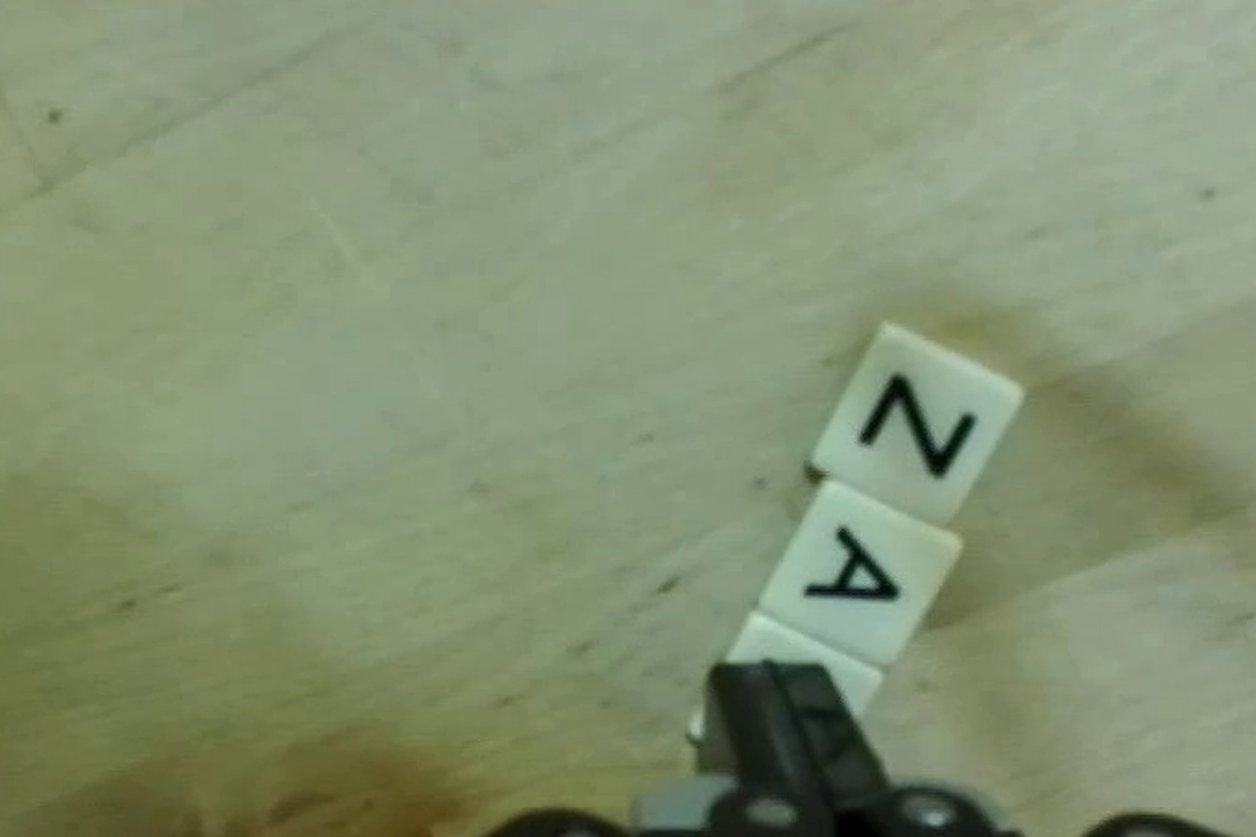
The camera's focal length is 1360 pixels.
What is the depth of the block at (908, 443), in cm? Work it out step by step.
True size ≈ 1.9 cm
Edge pixels: (881, 499), (954, 353)
Size in pixels = √((954 - 881)² + (499 - 353)²) = 163 px
Distance = focal length × true size / size in pixels = 1360 × 1.9 / 163 = 15.9 cm
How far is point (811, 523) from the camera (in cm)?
16.7
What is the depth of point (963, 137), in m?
0.152
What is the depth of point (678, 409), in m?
0.164
